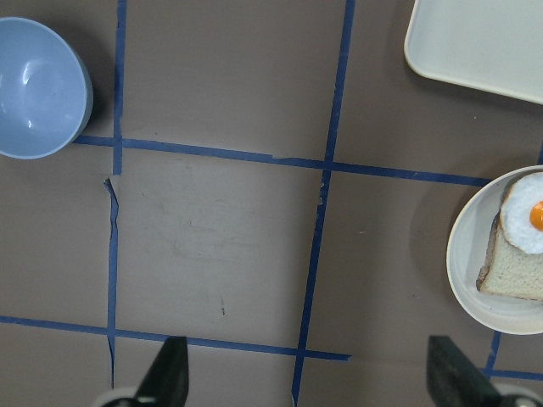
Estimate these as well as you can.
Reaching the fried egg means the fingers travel 0.259 metres right, 0.019 metres up and 0.271 metres forward.
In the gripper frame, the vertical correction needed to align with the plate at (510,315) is 0.109 metres down.
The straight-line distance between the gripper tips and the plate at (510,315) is 0.422 metres.
